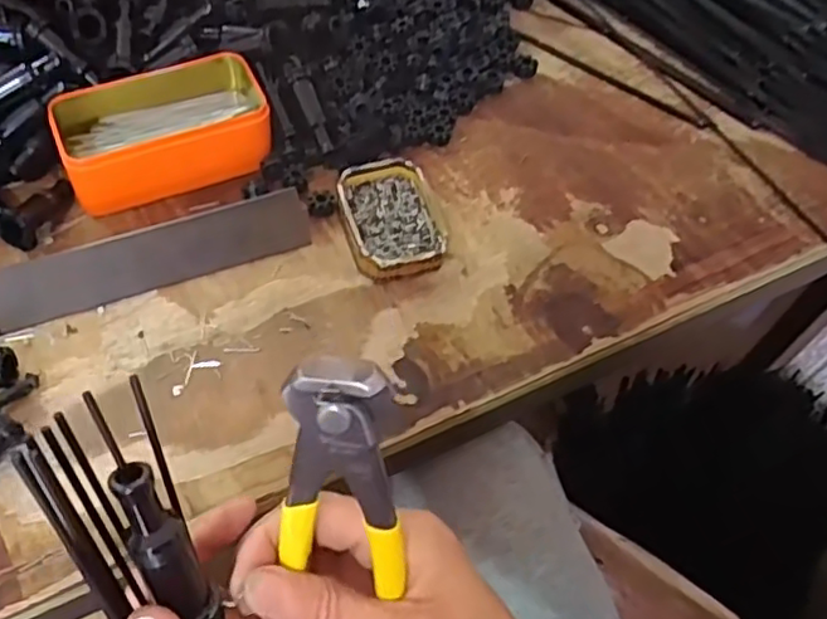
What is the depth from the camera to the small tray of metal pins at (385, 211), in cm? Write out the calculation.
Opposite edges: (379, 160), (408, 276)
True size parallel to the image plane: about 8.1 cm
Apparent size = sqrt((408 - 379)^2 + (276 - 160)^2) = 120 px
Focal length: about 730 px
Depth = focal length * true size / apparent size = 730 * 8.1 / 120 = 49.3 cm
